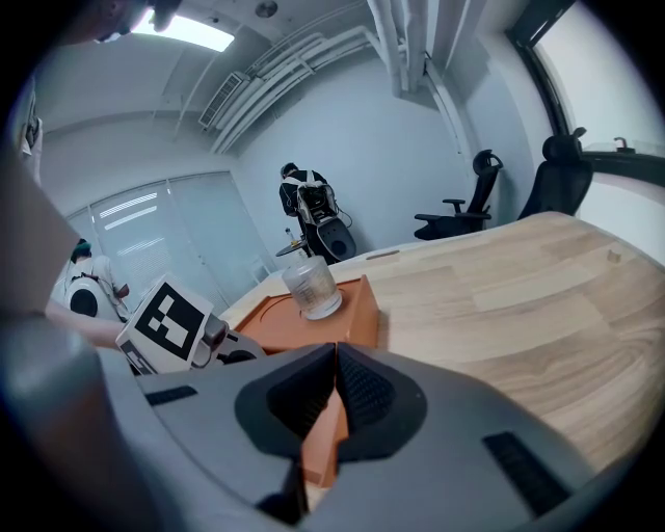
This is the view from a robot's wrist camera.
Q1. Estimate the camera's range to the spot at pixel (218,196).
A1. 1.97 meters.

Q2. Which is at a greater distance from the camera, the spot at pixel (396,191) or the spot at pixel (307,214)?
A2. The spot at pixel (396,191).

Q3. How much distance separates the camera from the spot at pixel (379,266)?
A3. 0.45 meters.

Q4. Please give distance of the spot at pixel (379,266) from the spot at pixel (457,206).
A4. 1.46 meters.

Q5. Distance of the spot at pixel (218,196) relative to the spot at pixel (403,249)?
A5. 2.70 meters.

Q6. Which one is closer up, the spot at pixel (300,121) or the spot at pixel (403,249)?
A6. The spot at pixel (403,249).

Q7. What depth does the camera see the spot at pixel (457,206) at?
A7. 1.26 meters.

